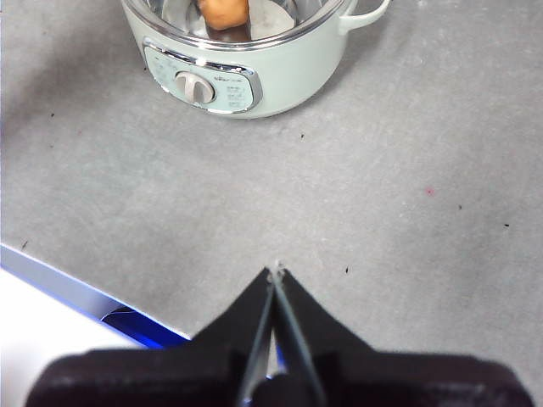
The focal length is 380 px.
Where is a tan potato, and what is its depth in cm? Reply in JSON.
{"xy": [225, 13], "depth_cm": 40.3}
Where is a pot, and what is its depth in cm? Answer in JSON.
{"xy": [280, 85], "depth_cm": 38.4}
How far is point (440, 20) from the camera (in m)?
0.508
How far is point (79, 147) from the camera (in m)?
0.450
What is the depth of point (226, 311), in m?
0.096
